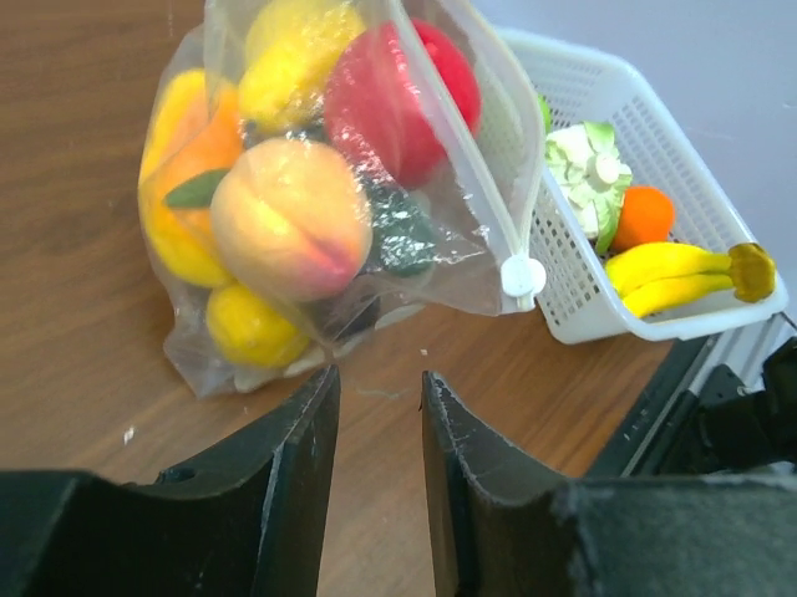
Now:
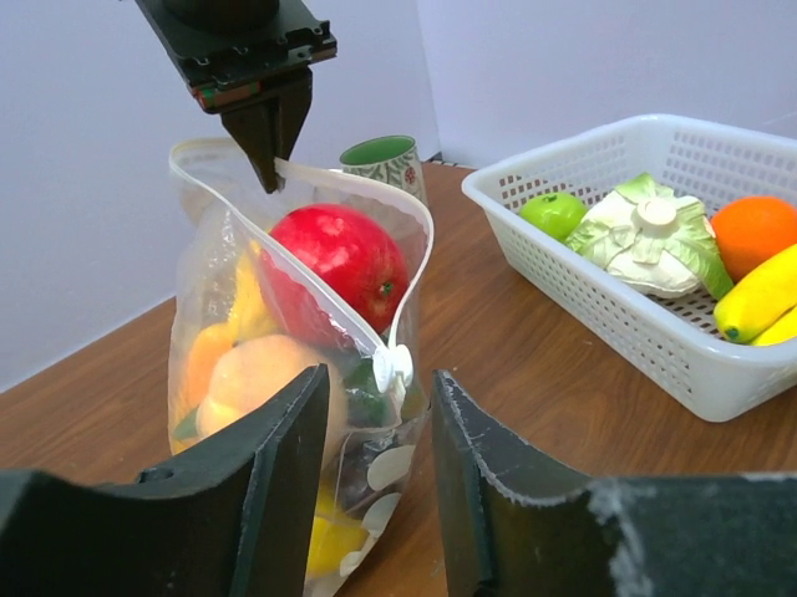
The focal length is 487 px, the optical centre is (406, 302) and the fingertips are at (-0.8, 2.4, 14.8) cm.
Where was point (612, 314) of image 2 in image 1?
[557, 239]
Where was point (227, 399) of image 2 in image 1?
[283, 209]
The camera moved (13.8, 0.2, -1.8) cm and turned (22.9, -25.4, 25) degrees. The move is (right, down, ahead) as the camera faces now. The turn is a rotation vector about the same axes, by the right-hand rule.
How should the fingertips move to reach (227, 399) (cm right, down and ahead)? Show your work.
Match in image 1: (283, 209)
Lens distortion: small
With the camera's turn undone = (283, 209) rotated by (-22.9, 25.4, -25) degrees = (514, 416)
Parallax in x = 514 − 227 = 287 px
Pixels from centre = 514 − 406 = 108 px
Depth = (focal length × move right − pixels from centre × move ahead) ÷ parallax = (487 × 13.8 − 108 × (-1.8)) ÷ 287 = (6720.6 − (-194.4)) ÷ 287 = 6915 ÷ 287 = 24.1 cm
Right of the camera = (x − centre x) × depth ÷ focal length = (227 − 406) × 24.1 ÷ 487 = -8.9 cm
Down from the camera = (y − centre y) × depth ÷ focal length = (399 − 302) × 24.1 ÷ 487 = 4.8 cm
From the fingertips = (right, down, depth) − fingertips = (-8.9, 4.8, 24.1) − (-0.8, 2.4, 14.8) = (-8.1, 2.4, 9.3) cm
If I closed now, would that point be between the fingertips? no
